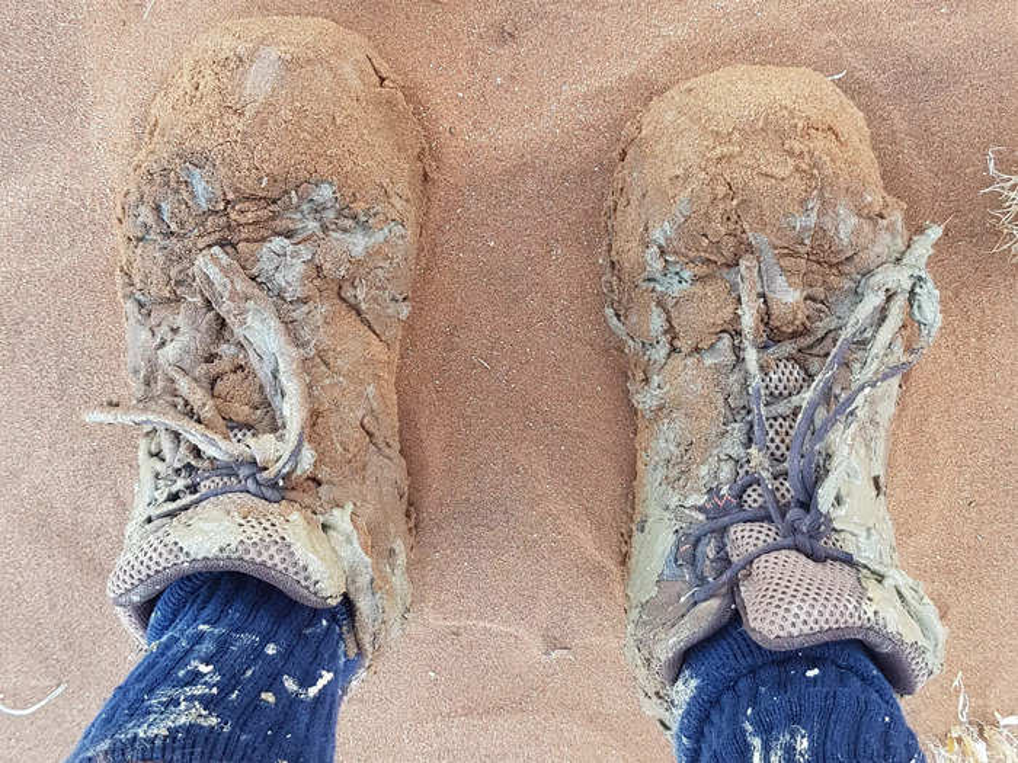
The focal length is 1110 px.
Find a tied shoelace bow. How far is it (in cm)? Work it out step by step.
Pixel: (807, 429)
Edge pixels: (691, 606), (930, 225)
Apparent size = sqrt((930 - 691)^2 + (606 - 225)^2) = 450 px
True size: about 17.1 cm
Depth = focal length * true size / apparent size = 1110 * 17.1 / 450 = 42.2 cm
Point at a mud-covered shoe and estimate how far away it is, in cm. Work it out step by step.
Pixel: (762, 375)
Edge pixels: (751, 67), (780, 648)
Apparent size = sqrt((780 - 751)^2 + (648 - 67)^2) = 582 px
True size: about 22.6 cm
Depth = focal length * true size / apparent size = 1110 * 22.6 / 582 = 43.1 cm
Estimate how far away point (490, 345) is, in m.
0.488
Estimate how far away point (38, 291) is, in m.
0.496
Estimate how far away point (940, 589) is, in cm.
49.8
